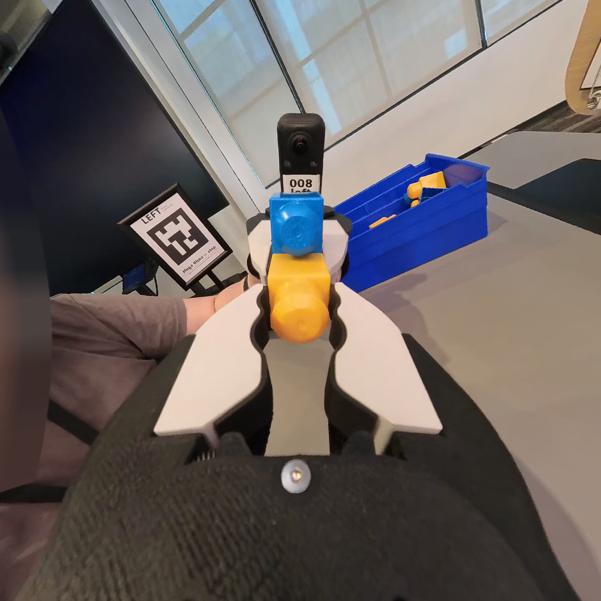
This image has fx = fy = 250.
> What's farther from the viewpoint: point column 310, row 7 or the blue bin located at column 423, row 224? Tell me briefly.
Point column 310, row 7 is further away.
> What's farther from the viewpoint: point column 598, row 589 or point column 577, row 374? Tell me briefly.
Point column 577, row 374 is further away.
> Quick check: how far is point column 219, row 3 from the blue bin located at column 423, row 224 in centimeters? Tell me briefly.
It's about 302cm.
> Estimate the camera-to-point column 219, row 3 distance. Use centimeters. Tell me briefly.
208cm or so.
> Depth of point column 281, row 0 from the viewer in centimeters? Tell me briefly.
206cm from the camera.
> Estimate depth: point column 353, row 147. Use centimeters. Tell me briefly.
That's 254cm.
